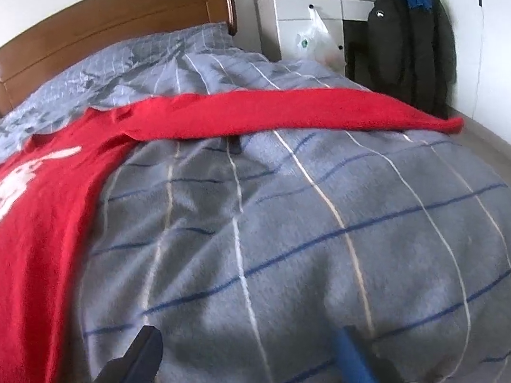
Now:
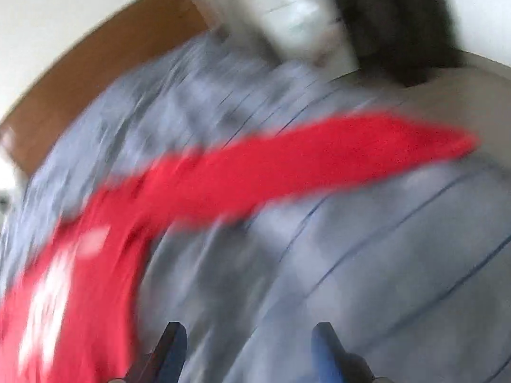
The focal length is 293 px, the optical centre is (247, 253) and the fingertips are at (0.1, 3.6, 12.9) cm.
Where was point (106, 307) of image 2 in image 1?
[62, 196]
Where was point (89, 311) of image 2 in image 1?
[43, 200]
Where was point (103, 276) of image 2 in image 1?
[66, 174]
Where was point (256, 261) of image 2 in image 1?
[242, 171]
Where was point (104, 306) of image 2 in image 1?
[61, 196]
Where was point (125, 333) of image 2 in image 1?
[79, 216]
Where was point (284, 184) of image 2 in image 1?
[281, 119]
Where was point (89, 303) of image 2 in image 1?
[45, 194]
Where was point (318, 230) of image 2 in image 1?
[314, 148]
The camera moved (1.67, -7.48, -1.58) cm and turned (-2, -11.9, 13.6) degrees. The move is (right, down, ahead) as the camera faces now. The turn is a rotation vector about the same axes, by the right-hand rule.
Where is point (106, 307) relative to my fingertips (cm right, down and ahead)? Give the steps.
Match in image 1: (62, 196)
Lens distortion: too large to triangulate
Estimated depth ≈ 25.0 cm
Right of the camera ≈ -13.4 cm
Down from the camera ≈ 5.1 cm
From the fingertips = (right, down, depth) − fingertips = (-13.4, 5.1, 25.0) − (0.1, 3.6, 12.9) = (-13.5, 1.5, 12.1) cm
Would the fingertips close on that exact spot? no
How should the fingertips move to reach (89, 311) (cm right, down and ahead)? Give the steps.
Match in image 1: (43, 200)
Lens distortion: too large to triangulate
Estimated depth ≈ 26.1 cm
Right of the camera ≈ -15.9 cm
Down from the camera ≈ 5.9 cm
From the fingertips = (right, down, depth) − fingertips = (-15.9, 5.9, 26.1) − (0.1, 3.6, 12.9) = (-16.0, 2.3, 13.2) cm
Would the fingertips close on that exact spot? no
